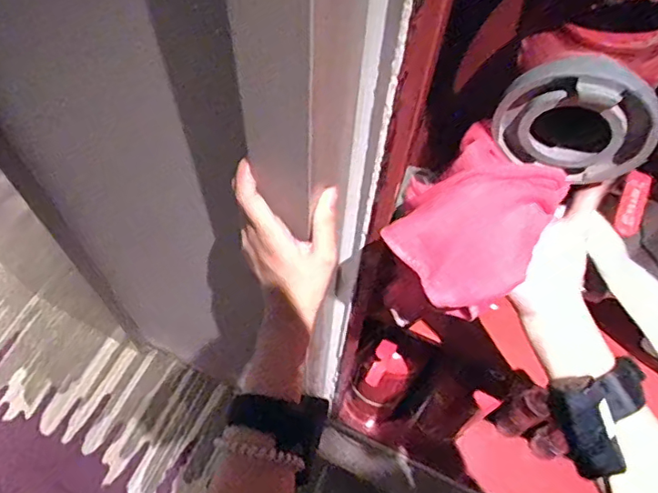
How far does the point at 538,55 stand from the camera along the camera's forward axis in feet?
1.35

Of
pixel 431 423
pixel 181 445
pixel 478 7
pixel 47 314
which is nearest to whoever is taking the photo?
pixel 478 7

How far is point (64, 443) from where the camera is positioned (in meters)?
1.35

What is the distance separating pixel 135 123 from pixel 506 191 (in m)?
0.88

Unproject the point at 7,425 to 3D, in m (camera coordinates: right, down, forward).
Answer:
(-0.859, 0.479, 1.370)

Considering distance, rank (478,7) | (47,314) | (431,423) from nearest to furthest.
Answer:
(478,7)
(431,423)
(47,314)

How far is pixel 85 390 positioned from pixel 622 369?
1387mm

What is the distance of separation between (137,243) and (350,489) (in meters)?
0.96

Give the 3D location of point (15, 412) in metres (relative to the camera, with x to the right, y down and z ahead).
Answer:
(-0.850, 0.450, 1.387)

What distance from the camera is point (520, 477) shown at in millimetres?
1185

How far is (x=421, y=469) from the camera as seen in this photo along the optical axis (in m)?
1.24

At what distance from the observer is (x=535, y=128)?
0.40 metres

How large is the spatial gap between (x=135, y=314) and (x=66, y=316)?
0.28 m

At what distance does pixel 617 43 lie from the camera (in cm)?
37.3

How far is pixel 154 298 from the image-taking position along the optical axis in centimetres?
138.2

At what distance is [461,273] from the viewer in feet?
1.37

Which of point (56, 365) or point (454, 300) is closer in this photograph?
point (454, 300)

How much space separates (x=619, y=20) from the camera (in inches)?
16.57

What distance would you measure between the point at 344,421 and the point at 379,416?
0.298 ft

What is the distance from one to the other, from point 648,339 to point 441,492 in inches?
30.25

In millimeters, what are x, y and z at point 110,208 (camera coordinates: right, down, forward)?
(-515, -89, 1221)

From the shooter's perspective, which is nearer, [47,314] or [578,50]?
[578,50]

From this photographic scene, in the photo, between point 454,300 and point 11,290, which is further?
point 11,290
